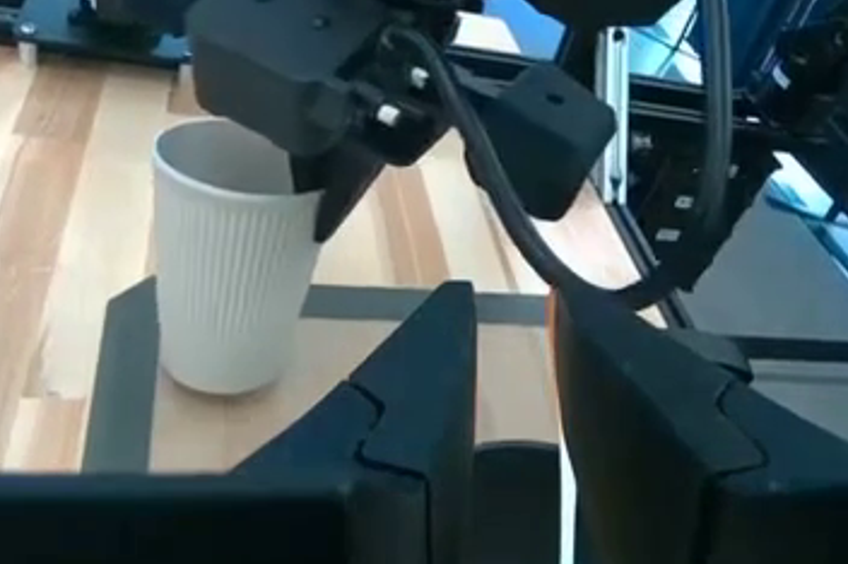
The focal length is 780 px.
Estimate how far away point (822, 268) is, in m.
2.237
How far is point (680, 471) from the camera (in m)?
0.063
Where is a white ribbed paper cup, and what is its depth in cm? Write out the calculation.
Position in the image: (227, 266)
Edge pixels: (155, 256), (316, 256)
Size in pixels = 316 − 155 = 161 px
Real size ≈ 6.8 cm
Depth = focal length × real size / size in pixels = 780 × 6.8 / 161 = 32.9 cm
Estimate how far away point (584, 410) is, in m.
0.090
